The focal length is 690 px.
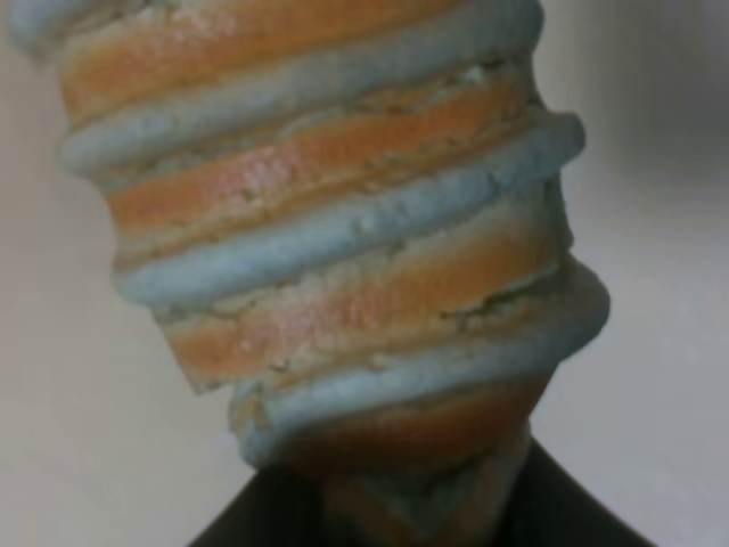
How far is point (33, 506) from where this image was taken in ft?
1.17

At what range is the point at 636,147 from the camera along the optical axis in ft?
0.99

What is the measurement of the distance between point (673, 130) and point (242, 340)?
0.27 meters

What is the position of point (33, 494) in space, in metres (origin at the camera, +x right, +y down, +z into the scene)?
(-0.171, 0.110, 0.354)

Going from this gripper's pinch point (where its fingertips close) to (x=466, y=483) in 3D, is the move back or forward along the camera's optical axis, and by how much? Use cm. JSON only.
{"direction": "back", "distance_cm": 3.6}

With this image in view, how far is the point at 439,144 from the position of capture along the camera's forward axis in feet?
0.27

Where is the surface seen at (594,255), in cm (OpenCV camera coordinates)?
(10.1, -1.0, 31.3)

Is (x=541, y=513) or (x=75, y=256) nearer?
(x=541, y=513)

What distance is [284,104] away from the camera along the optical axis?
0.255 ft

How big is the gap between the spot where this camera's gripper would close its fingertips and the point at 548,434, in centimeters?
22.1

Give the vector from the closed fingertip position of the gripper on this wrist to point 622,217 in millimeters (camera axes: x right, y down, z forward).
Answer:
(109, -57, 186)

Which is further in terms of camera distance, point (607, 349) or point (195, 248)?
point (607, 349)

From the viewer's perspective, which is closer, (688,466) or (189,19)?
(189,19)

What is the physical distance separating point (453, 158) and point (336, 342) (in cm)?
2.6

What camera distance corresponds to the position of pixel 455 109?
82 mm

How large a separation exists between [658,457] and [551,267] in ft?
0.88

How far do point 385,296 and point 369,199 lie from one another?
12mm

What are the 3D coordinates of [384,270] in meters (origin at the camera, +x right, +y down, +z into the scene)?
(0.002, -0.001, 0.082)

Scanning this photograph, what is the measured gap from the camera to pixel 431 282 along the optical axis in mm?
82

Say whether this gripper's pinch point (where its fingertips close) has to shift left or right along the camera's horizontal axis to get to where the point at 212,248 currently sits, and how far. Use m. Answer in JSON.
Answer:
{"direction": "left", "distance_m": 0.022}

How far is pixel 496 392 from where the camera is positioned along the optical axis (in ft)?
0.27

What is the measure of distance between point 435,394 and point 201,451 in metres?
0.29

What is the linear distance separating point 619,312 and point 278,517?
26.2 cm

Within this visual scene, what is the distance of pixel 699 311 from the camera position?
1.015ft

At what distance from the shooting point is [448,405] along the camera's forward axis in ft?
0.27
